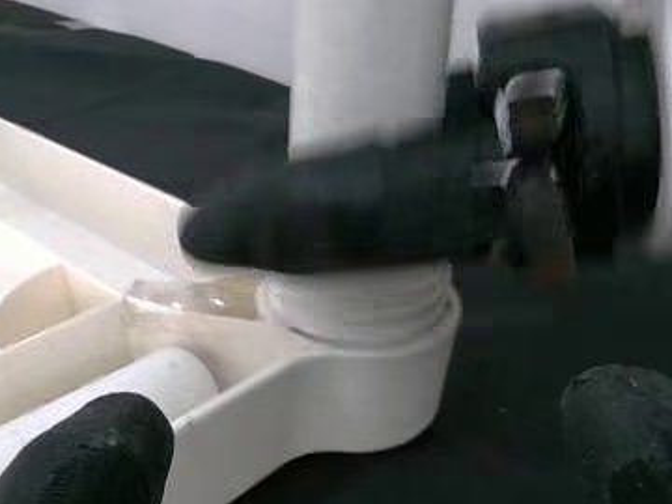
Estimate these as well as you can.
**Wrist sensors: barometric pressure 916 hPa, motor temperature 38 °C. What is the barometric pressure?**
The barometric pressure is 916 hPa.

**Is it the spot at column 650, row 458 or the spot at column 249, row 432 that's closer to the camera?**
the spot at column 650, row 458

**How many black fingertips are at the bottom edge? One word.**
Two

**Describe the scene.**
A white tube stands upright in the rounded corner of an off-white plastic frame on a dark cloth. A blurry black object crosses in front of the tube, and another white rod lies in the frame at the lower left. Black gripper fingertips show along the bottom edge.

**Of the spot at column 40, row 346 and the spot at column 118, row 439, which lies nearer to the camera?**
the spot at column 118, row 439

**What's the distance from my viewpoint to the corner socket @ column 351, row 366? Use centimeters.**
21.9 centimeters

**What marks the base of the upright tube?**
It has raised rings that look like screw threads.

